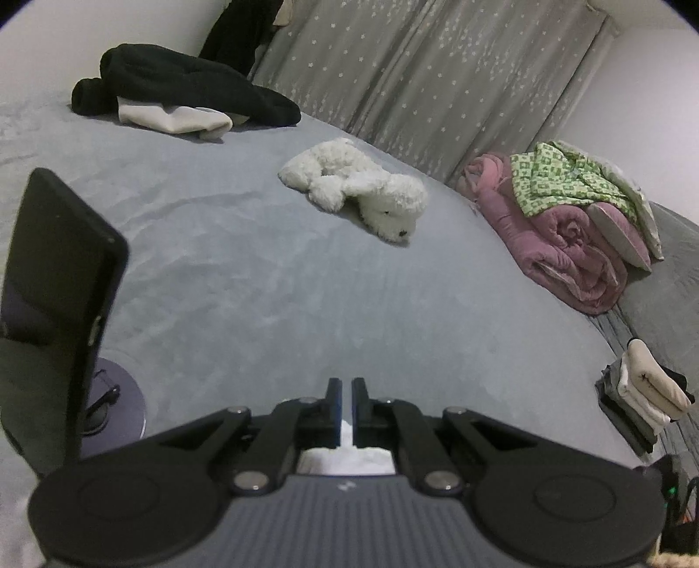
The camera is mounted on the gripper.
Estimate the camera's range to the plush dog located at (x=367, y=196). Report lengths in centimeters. around 53.5 cm
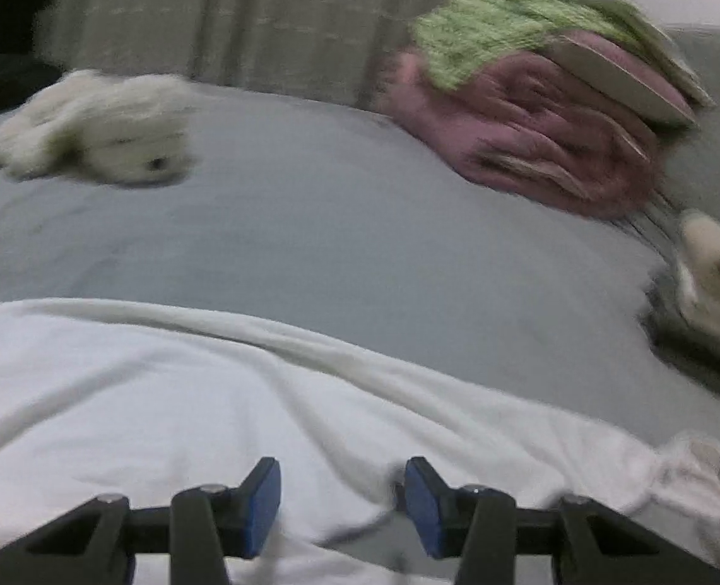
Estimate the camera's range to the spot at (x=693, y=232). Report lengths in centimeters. around 43.7 cm
